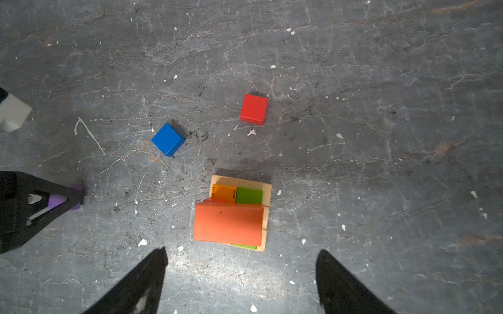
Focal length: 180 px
toward the orange block at x=226, y=223, the camera-relative depth direction for the blue cube at x=166, y=140: closer
To place the red cube at x=254, y=108 at the blue cube at x=166, y=140, the robot would have to move it horizontally to the left in the image.
As viewed by the camera, the orange block at x=226, y=223 sits, relative to the gripper fingers, on the left.
In this shot, the vertical image direction of the orange block at x=226, y=223 with respect to the blue cube at x=166, y=140 is down.
Carrying the blue cube at x=166, y=140 to the green block at x=247, y=196 means a horizontal move to the right in the frame.
the on-screen vertical direction for getting the green block at x=247, y=196 to the red cube at x=254, y=108 is up
